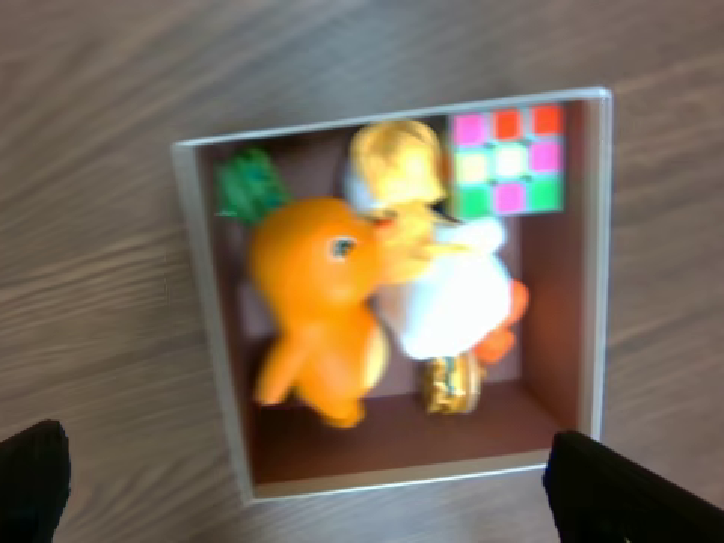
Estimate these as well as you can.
Tell me the sideways offset of the orange toy located at 314,255 relative to the end effector.

0.2 cm to the right

Tell me the sideways offset of the colour cube relative to the end effector.

10.0 cm to the right

For the gripper to line up with the colour cube, what vertical move in the gripper frame is needed?

2.3 cm up

What forward distance along the tool axis separates the fingertips from the orange toy located at 314,255?

13.5 cm

Depth to the colour cube, please.

25.0 cm

